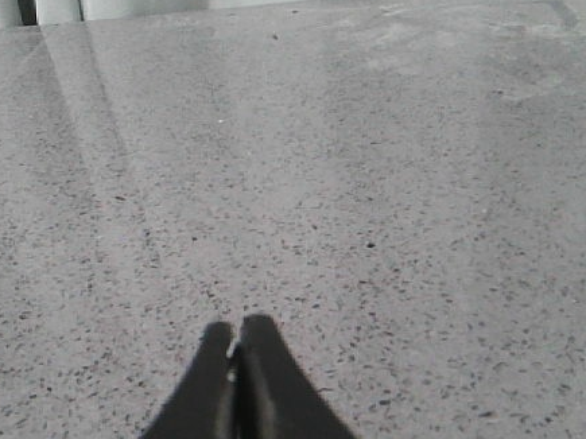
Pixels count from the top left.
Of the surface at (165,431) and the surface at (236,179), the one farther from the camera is the surface at (236,179).
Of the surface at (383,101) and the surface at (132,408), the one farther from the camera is the surface at (383,101).
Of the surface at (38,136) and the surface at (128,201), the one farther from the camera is the surface at (38,136).
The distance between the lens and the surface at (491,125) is 375 mm.
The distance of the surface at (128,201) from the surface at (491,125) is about 203 mm.
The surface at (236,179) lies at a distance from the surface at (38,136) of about 160 mm.
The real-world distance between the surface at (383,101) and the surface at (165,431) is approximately 359 mm.
